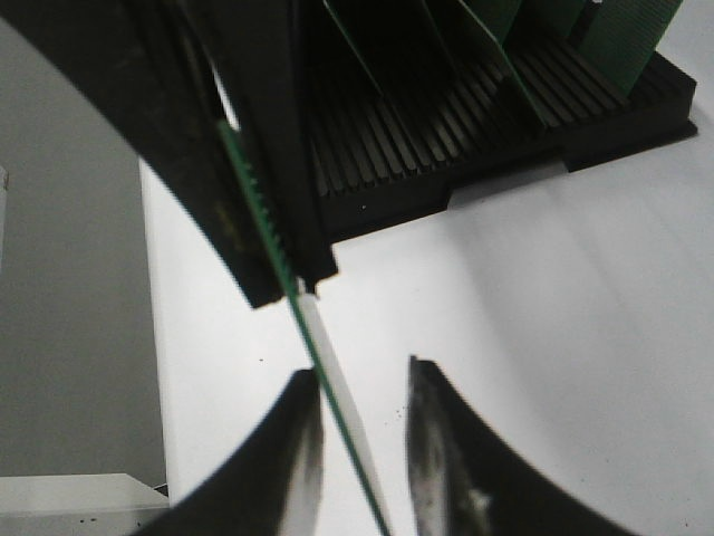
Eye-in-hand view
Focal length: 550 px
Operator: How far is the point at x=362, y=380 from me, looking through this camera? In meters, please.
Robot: Approx. 0.302 m
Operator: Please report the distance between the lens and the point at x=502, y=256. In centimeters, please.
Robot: Approx. 33.8 cm
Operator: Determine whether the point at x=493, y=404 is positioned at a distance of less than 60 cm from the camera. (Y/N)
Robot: Y
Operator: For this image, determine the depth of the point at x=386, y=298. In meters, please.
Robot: Approx. 0.329 m
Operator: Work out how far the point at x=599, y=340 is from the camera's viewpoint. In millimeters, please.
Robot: Approx. 302 mm
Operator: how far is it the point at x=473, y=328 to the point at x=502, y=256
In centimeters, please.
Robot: Approx. 5.3 cm
